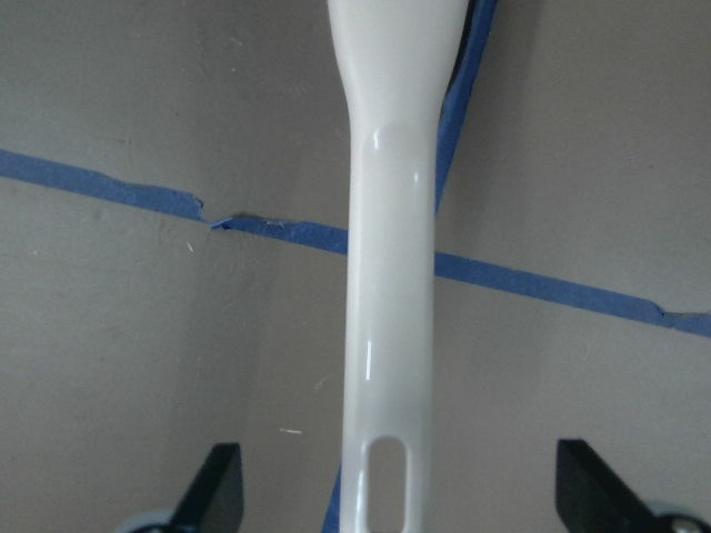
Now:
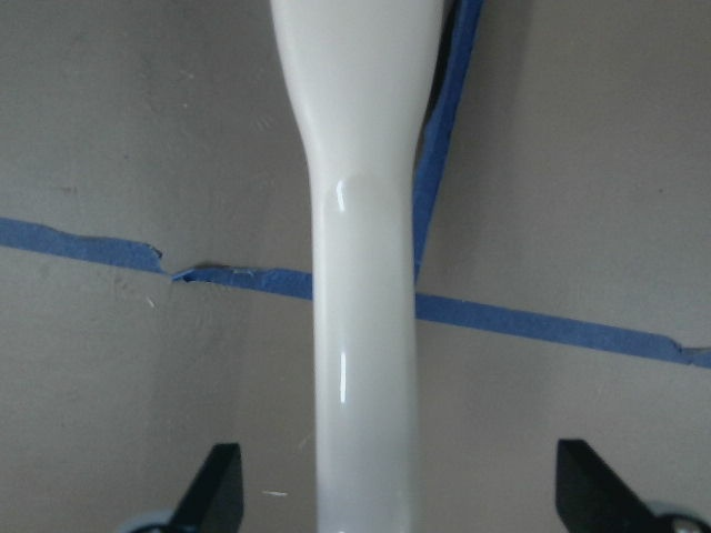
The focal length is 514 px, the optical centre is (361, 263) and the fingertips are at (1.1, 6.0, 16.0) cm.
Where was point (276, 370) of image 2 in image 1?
[298, 315]
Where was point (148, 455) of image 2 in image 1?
[177, 390]
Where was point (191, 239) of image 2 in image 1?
[230, 191]
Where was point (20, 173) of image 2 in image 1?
[82, 124]
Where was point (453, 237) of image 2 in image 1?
[465, 201]
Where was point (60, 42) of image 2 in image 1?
[126, 8]
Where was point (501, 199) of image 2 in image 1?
[509, 168]
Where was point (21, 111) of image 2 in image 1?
[87, 68]
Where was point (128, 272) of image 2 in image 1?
[172, 219]
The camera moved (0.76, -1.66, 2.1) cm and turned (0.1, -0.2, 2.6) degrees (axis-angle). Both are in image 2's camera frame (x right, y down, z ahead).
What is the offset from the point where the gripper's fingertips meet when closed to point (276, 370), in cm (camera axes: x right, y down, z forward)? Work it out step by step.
Same point in image 1: (298, 315)
Lens distortion: small
Corrected for the turn = (298, 315) rotated by (-0.1, 0.2, -2.6) degrees = (302, 319)
Disparity in y = 319 − 370 = -51 px
Pixels from centre = 319 − 263 = 56 px
Depth = (focal length × move down − pixels from centre × move ahead) / disparity = (514 × (-1.66) − 56 × 2.1) / (-51) = (-853.24 − 117.6) / (-51) = -970.84 / (-51) = 19.0 cm
Right of the camera = (x − centre x) × depth / focal length = (276 − 361) × 19.0 / 514 = -3.1 cm
Down from the camera = (y − centre y) × depth / focal length = (370 − 263) × 19.0 / 514 = 4.0 cm
Offset = (right, down, depth) − fingertips = (-3.1, 4.0, 19.0) − (1.1, 6.0, 16.0) = (-4.2, -2.0, 3.0) cm
Is that point where the fingertips would close? no
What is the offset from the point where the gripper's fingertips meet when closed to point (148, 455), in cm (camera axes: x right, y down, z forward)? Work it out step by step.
Same point in image 1: (177, 390)
Lens distortion: small
Corrected for the turn = (177, 390) rotated by (-0.1, 0.2, -2.6) degrees = (185, 399)
Disparity in y = 399 − 455 = -56 px
Pixels from centre = 399 − 263 = 136 px
Depth = (focal length × move down − pixels from centre × move ahead) / disparity = (514 × (-1.66) − 136 × 2.1) / (-56) = (-853.24 − 285.6) / (-56) = -1138.84 / (-56) = 20.3 cm
Right of the camera = (x − centre x) × depth / focal length = (148 − 361) × 20.3 / 514 = -8.4 cm
Down from the camera = (y − centre y) × depth / focal length = (455 − 263) × 20.3 / 514 = 7.6 cm
Offset = (right, down, depth) − fingertips = (-8.4, 7.6, 20.3) − (1.1, 6.0, 16.0) = (-9.5, 1.6, 4.3) cm
Is that point where the fingertips would close? no
